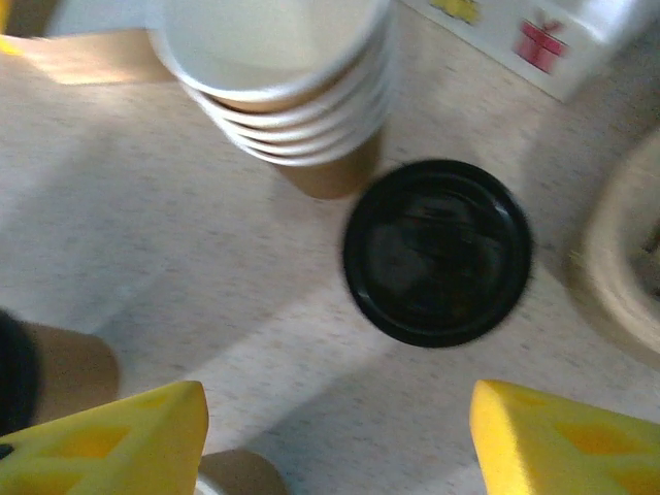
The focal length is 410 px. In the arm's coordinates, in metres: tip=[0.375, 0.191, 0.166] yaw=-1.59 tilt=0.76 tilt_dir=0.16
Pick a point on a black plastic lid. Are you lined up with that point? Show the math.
Black plastic lid: pixel (19, 365)
Spot straight below the gripper: (380, 381)
Error right in the image ≈ -0.158 m
Error up in the image ≈ 0.009 m
Image right, in the arm's axes = (cos(yaw), sin(yaw)) = (cos(-1.59), sin(-1.59)) = (-0.019, -1.000)
Image up, in the arm's axes = (-sin(yaw), cos(yaw)) = (1.000, -0.019)
Move = error right · image right + error up · image up = -0.158 · (-0.019, -1.000) + 0.009 · (1.000, -0.019) = (0.012, 0.158) m
New position = tip + move = (0.375, 0.191) + (0.012, 0.158) = (0.387, 0.349) m
Length of the move = √(0.012² + 0.158²) = 0.158 m
Lined up (within 0.02 m)? 0.158 ≥ 0.02, so no
